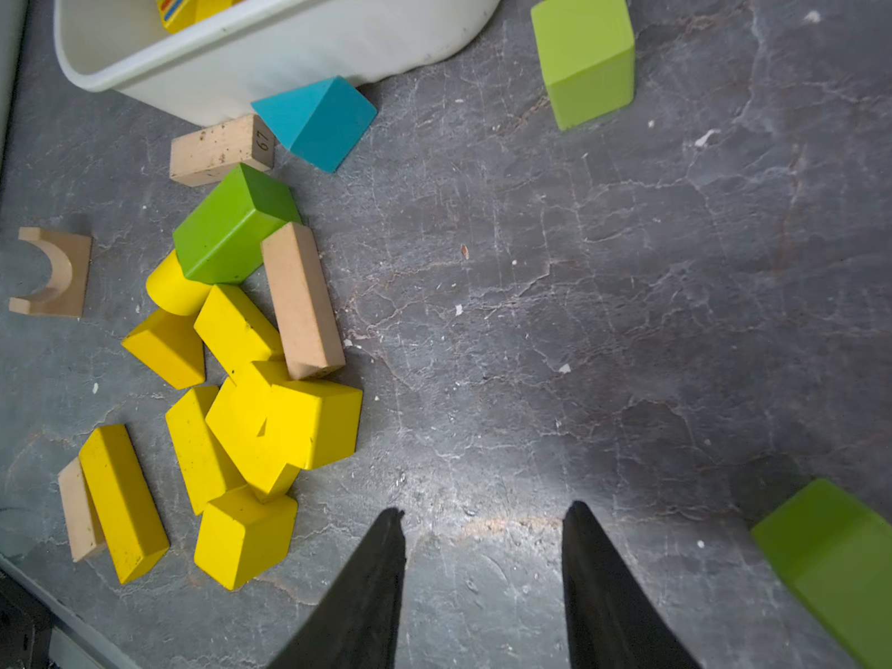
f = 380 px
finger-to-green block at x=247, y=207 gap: 178 millimeters.
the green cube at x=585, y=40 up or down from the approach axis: Up.
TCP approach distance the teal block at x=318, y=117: 134 millimeters.
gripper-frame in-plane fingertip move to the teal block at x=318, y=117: 77 millimeters left, 90 millimeters up.
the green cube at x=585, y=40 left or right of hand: Right.
